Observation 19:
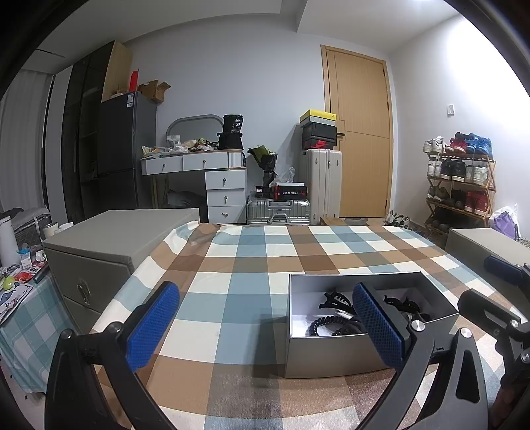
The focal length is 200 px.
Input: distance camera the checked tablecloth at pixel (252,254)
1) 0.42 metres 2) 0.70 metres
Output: 1) 0.42 metres
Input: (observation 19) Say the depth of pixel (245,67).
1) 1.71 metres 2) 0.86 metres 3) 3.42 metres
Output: 1) 1.71 metres
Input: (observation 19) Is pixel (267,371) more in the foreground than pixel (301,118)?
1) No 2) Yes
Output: 2) Yes
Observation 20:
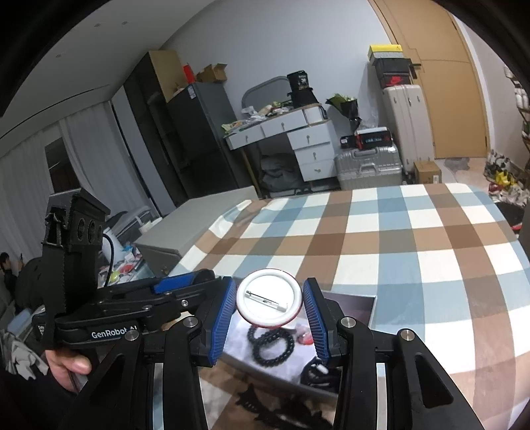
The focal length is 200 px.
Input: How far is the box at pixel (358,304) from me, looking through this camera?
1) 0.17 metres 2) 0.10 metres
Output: 1) 0.17 metres
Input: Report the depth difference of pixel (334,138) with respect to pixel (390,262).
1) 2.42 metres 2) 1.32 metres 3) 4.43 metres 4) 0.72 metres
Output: 2) 1.32 metres
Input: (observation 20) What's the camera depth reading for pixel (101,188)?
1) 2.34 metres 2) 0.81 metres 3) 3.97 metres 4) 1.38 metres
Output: 1) 2.34 metres
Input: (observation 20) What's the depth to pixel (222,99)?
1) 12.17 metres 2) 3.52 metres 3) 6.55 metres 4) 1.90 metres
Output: 4) 1.90 metres
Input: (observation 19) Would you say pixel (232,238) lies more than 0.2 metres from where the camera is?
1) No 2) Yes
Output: 2) Yes
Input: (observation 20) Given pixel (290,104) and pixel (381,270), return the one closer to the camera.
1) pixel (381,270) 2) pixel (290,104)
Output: 1) pixel (381,270)
